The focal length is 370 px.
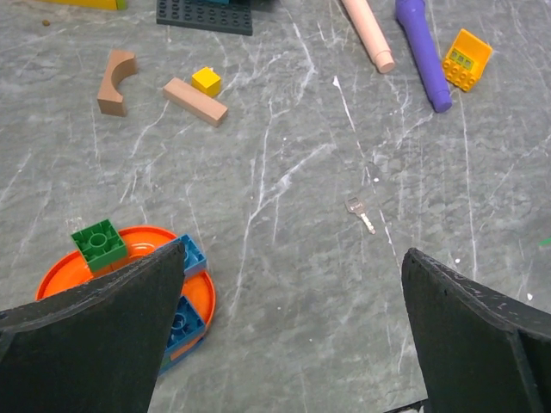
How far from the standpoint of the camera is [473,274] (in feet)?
1.439

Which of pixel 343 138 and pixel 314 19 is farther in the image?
pixel 314 19

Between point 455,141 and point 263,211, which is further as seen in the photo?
point 455,141

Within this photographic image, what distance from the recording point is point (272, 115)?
0.482 meters

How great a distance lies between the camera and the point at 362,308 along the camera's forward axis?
1.287ft

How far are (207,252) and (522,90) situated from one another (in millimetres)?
619

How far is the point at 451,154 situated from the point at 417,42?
197 mm

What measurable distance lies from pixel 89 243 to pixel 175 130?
0.171 metres

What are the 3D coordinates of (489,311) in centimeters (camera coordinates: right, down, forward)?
(4.8, 2.4, 7.9)

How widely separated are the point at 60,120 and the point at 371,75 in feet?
1.362

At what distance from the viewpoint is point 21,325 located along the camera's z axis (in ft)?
0.242

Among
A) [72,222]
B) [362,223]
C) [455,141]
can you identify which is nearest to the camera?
[72,222]

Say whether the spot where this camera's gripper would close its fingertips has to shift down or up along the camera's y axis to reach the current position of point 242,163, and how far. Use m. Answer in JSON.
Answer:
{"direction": "up", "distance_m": 0.069}

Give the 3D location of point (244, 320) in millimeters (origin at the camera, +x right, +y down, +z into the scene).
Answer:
(-30, 111, 364)

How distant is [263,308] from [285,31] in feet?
1.339

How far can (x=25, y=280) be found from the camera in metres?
0.344

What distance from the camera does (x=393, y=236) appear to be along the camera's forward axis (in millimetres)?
439

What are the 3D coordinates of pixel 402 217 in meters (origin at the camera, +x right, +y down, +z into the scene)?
(0.159, 0.014, 0.454)

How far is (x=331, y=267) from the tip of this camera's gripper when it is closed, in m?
0.267

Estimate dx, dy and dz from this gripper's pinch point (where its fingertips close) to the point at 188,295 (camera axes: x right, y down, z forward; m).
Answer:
(-0.083, 0.060, 0.184)

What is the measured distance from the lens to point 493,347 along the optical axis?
0.071m

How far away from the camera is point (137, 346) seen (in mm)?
113

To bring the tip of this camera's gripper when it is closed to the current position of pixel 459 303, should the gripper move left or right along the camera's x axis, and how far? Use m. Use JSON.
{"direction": "right", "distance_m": 0.038}

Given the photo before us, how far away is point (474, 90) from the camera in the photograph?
0.594m

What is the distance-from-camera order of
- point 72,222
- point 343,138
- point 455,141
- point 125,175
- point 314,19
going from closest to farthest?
point 72,222 → point 125,175 → point 343,138 → point 455,141 → point 314,19

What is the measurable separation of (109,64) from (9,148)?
0.441 feet

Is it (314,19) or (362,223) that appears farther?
(314,19)
